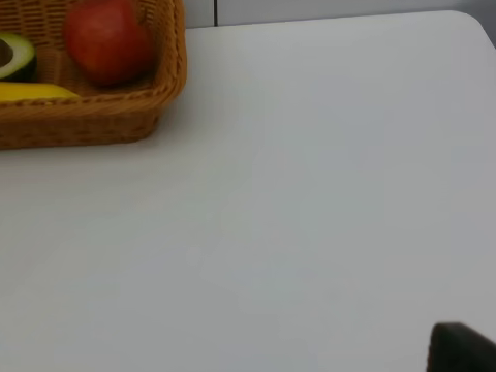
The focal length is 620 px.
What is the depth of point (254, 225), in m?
0.474
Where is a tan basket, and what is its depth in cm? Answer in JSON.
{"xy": [116, 115], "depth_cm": 48.6}
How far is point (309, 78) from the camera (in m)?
0.597
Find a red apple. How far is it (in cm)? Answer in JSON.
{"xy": [111, 45], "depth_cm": 53.4}
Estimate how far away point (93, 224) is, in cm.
48.3
